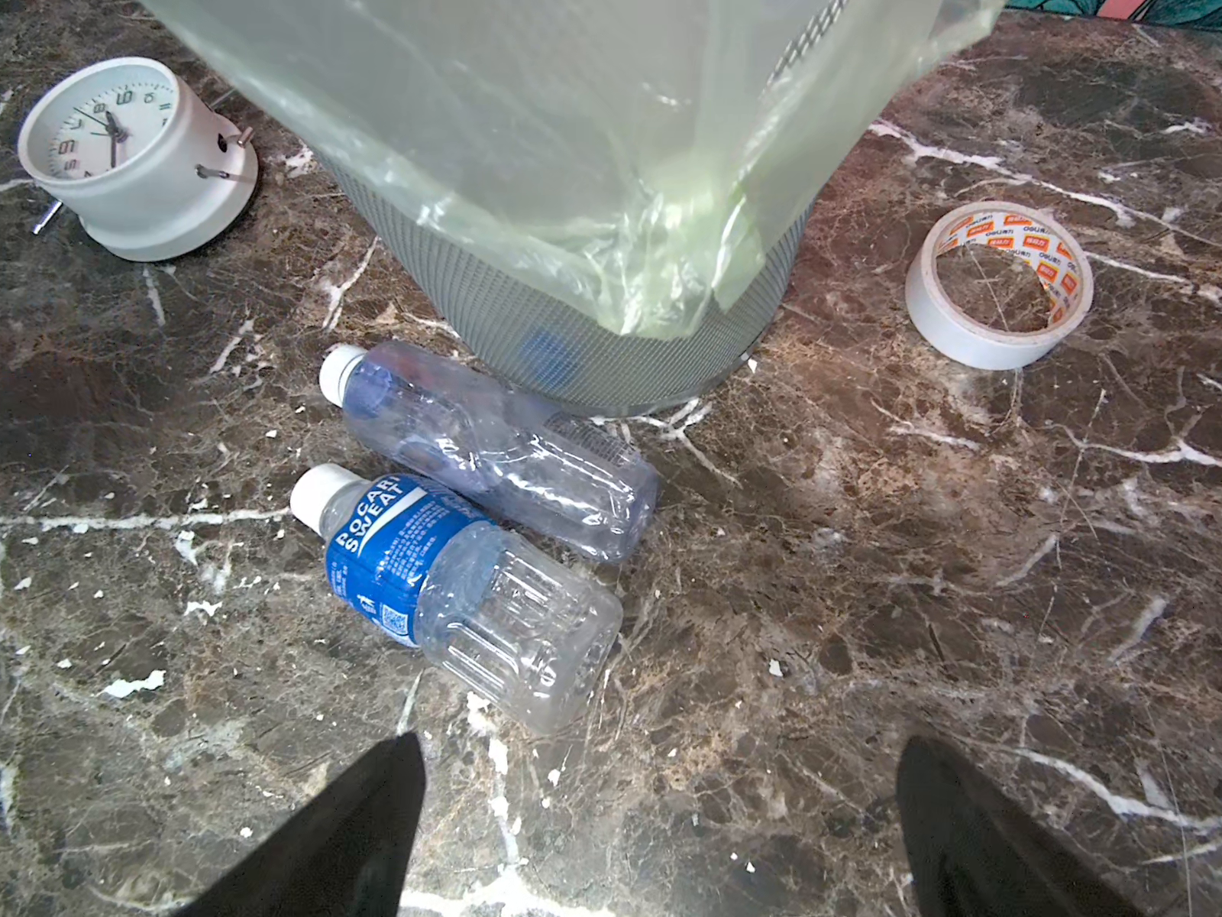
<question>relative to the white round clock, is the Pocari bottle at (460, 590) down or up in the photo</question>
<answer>down</answer>
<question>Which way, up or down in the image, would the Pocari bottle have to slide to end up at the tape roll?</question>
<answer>up</answer>
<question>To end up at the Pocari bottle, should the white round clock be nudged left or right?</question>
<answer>right</answer>
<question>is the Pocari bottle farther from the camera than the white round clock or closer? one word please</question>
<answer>closer</answer>
